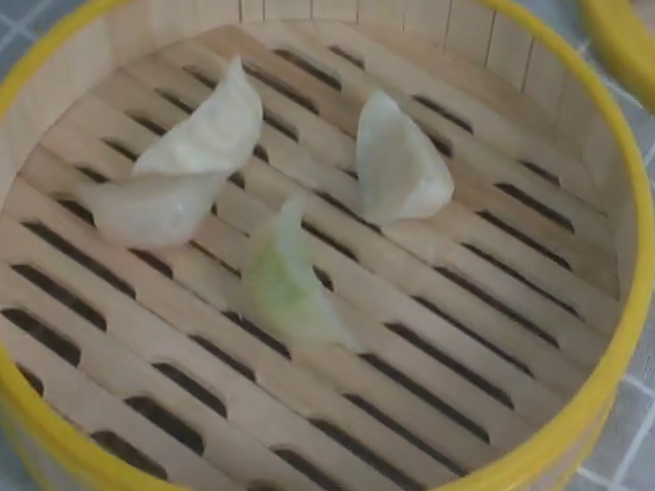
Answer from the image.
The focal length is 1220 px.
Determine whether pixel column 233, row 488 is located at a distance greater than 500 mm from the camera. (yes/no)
no
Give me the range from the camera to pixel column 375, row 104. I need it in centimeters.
About 45.7 cm from the camera.
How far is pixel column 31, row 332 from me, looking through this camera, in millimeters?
Depth: 419 mm.
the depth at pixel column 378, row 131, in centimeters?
Estimated at 44.9 cm.
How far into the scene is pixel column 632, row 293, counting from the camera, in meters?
About 0.382 m.
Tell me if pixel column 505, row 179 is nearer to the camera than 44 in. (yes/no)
yes
